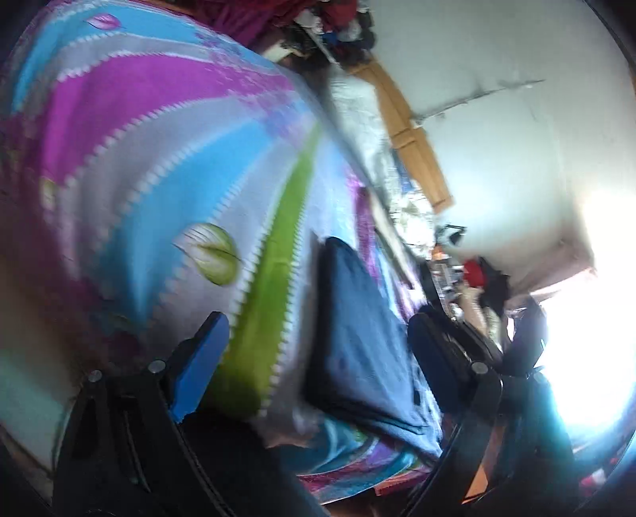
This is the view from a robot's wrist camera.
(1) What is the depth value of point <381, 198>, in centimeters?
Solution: 133.4 cm
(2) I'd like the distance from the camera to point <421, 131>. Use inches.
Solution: 64.1 in
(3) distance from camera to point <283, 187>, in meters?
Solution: 0.262 m
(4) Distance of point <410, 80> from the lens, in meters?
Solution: 1.434 m
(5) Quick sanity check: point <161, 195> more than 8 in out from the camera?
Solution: no
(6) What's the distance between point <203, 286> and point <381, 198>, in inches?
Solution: 52.5 in
